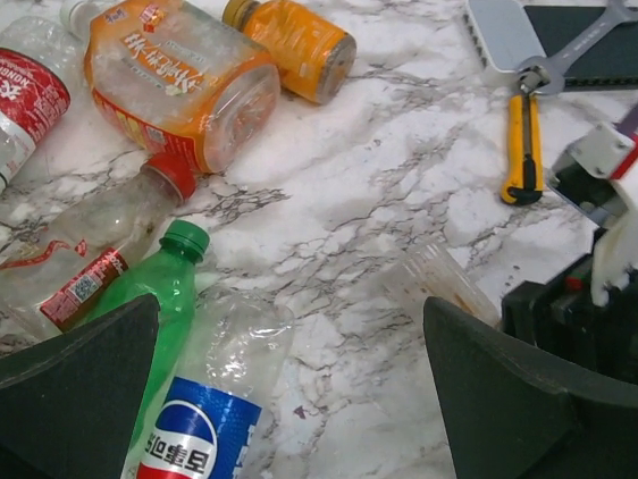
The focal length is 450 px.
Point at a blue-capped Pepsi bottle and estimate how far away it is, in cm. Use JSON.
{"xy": [240, 344], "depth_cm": 26.4}
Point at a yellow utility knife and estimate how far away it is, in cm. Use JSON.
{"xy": [522, 187], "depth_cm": 40.0}
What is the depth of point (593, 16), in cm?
49.4
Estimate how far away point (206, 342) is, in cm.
26.2
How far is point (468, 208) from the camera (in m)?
0.402
